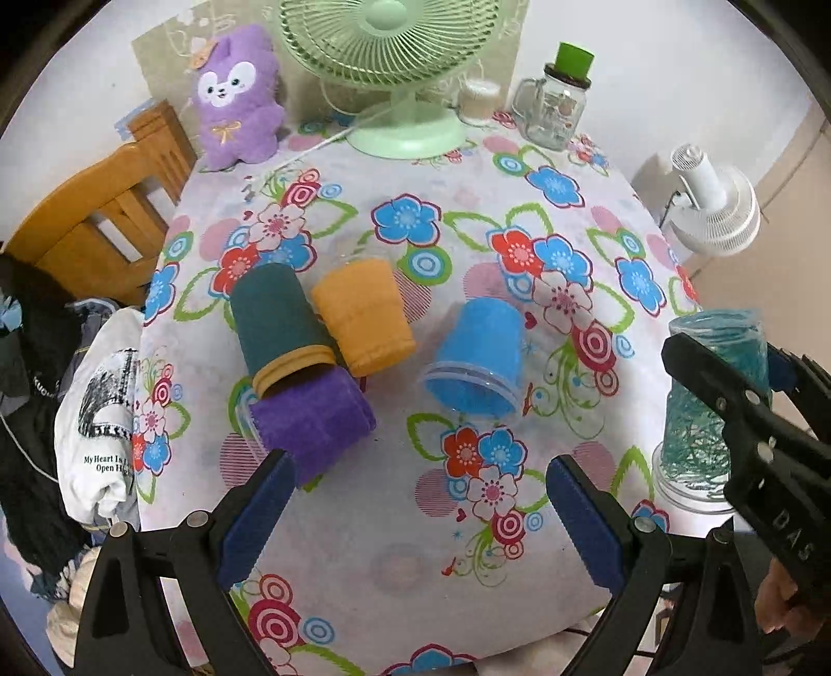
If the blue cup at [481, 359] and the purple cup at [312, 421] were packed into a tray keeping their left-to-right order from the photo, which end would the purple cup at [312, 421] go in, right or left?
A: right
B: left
B

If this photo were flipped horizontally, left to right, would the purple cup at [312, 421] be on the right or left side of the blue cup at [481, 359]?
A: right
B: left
A

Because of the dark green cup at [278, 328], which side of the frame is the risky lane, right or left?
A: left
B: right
A

